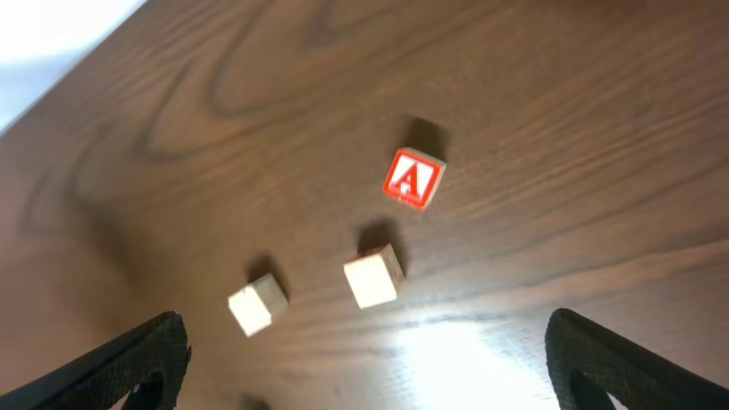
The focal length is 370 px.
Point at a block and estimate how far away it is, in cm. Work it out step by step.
Position in the image: (256, 302)
Edge pixels: (236, 318), (281, 291)
Size in pixels = sqrt((281 - 236)^2 + (318 - 291)^2) = 52 px
Actual size ≈ 4.0 cm
Depth = focal length * actual size / size in pixels = 370 * 4.0 / 52 = 28.5 cm
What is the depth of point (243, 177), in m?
0.307
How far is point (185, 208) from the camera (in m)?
0.332
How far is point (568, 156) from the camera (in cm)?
22.8
